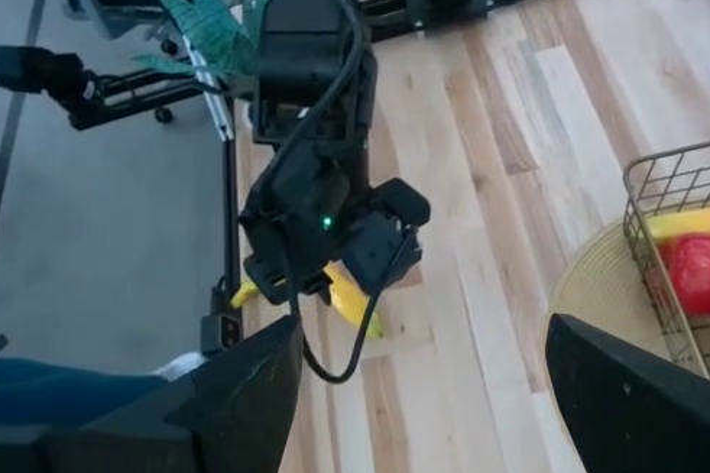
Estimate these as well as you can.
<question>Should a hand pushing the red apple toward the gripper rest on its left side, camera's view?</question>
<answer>No.</answer>
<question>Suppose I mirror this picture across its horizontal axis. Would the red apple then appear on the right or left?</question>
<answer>Right.</answer>
